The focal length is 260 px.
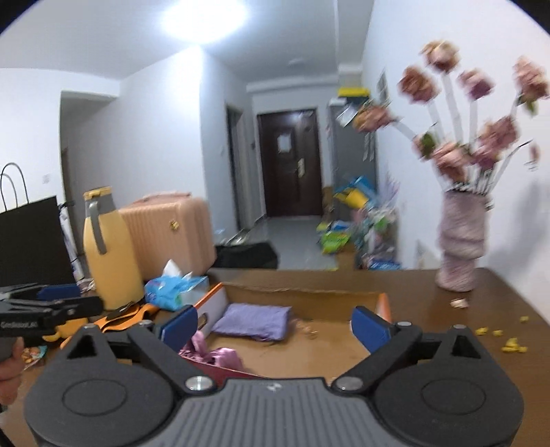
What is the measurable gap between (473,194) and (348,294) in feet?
1.165

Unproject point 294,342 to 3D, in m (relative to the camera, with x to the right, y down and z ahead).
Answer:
(0.032, 0.162, 0.417)

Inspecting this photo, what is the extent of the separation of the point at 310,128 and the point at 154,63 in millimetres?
2896

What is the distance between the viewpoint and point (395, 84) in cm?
143.0

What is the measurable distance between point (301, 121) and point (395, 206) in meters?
3.066

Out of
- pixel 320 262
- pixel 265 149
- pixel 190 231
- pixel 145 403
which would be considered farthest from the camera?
pixel 265 149

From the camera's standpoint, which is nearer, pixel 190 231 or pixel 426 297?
pixel 426 297

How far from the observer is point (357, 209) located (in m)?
2.505

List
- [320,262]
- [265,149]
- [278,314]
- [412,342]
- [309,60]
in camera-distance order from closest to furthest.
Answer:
[412,342] < [278,314] < [320,262] < [309,60] < [265,149]

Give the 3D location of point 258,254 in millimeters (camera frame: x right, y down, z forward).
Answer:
(-92, 33, 1319)

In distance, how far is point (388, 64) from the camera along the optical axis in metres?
1.467

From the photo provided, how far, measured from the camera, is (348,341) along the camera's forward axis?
1.333ft

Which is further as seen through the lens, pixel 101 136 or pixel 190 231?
pixel 101 136

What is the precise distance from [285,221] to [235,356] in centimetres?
435.6

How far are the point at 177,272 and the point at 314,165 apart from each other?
14.126ft

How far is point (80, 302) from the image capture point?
16.2 cm

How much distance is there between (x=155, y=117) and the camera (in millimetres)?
2581

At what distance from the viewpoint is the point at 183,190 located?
2806 mm

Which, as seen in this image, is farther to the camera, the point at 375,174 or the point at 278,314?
the point at 375,174

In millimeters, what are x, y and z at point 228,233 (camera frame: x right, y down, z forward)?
(-647, -199, 3433)

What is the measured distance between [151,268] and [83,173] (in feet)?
12.423

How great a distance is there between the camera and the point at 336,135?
271.1 centimetres

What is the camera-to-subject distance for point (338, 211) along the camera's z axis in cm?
304.8
